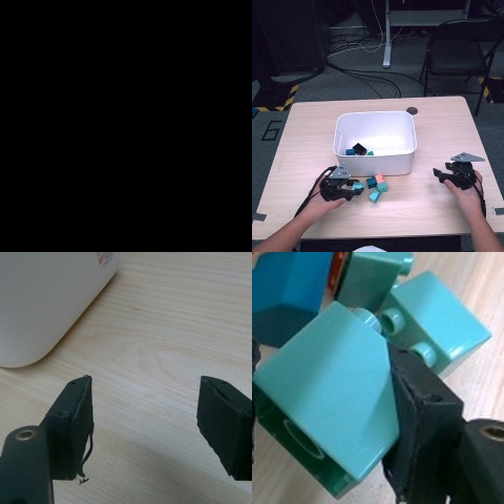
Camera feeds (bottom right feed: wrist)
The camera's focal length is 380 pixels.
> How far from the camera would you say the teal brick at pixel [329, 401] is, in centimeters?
about 8.8 centimetres
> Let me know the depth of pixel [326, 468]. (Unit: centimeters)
about 9.3 centimetres
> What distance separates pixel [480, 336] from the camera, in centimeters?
about 13.5 centimetres
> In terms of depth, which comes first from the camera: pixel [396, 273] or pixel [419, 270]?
pixel [396, 273]
